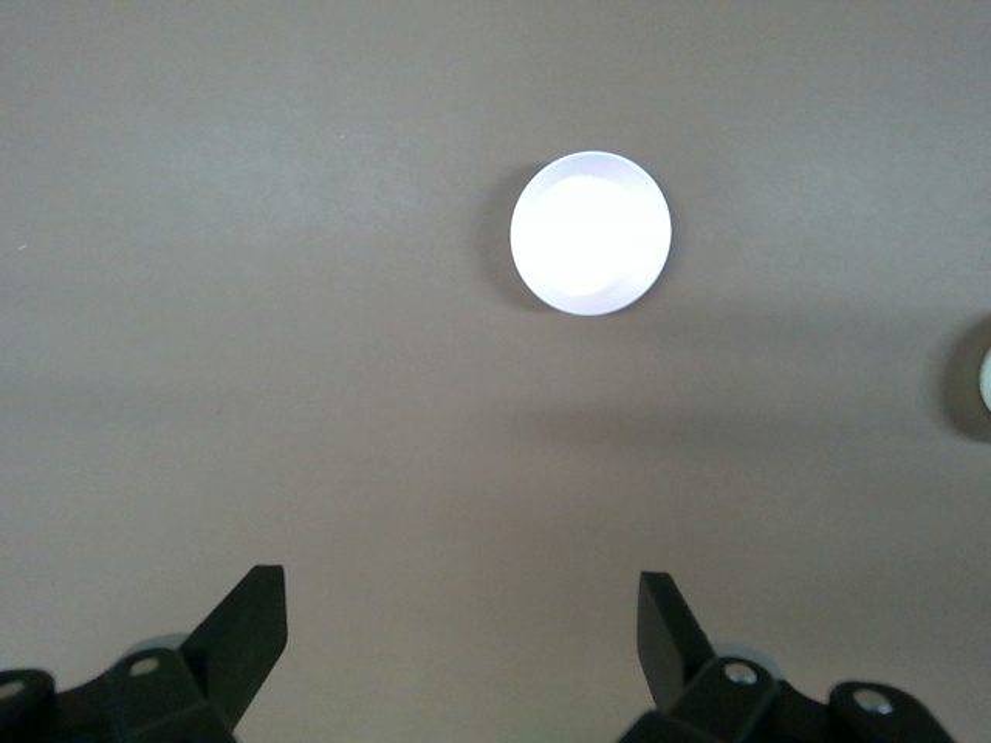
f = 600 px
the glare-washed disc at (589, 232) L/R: Right
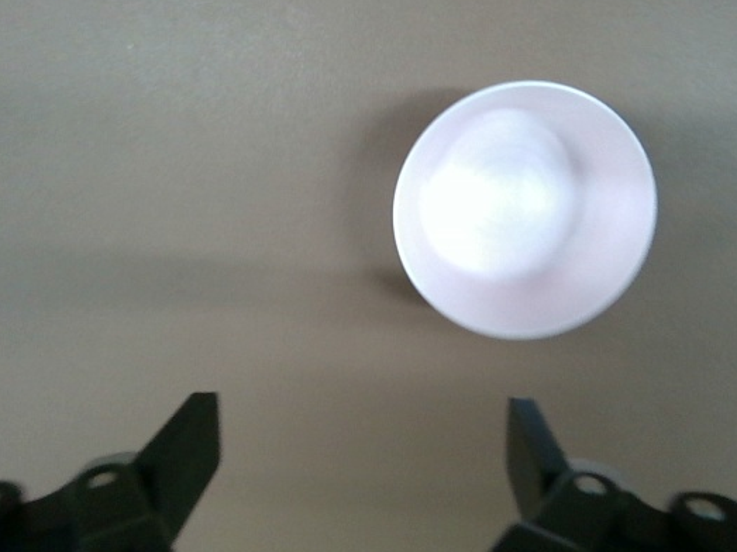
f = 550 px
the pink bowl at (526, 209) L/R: Right
